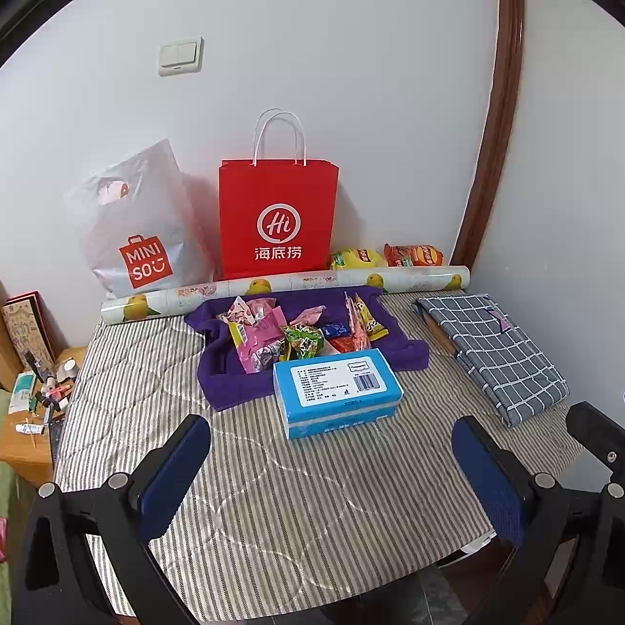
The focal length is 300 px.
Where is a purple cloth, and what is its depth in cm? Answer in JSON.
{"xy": [225, 382], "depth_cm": 38.2}
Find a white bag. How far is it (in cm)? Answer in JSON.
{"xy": [131, 216], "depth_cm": 39.2}
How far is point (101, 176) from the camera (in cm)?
31.6
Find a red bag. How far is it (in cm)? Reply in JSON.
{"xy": [276, 205], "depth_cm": 51.3}
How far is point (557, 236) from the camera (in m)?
0.537
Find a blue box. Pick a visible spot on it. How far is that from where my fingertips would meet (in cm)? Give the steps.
Where the fingertips would meet: at (330, 410), depth ≈ 13.1 cm
Blue box: at (321, 393), depth ≈ 35.8 cm
Ahead = object depth − fingertip depth = 35.8 − 13.1 = 22.7 cm
Right of the fingertips ≈ -1.2 cm
Down from the fingertips ≈ 3.9 cm
Distance = √(ahead² + right² + down²) = √(22.7² + (-1.2)² + 3.9²) = 23.1 cm
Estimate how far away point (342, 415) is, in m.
0.364
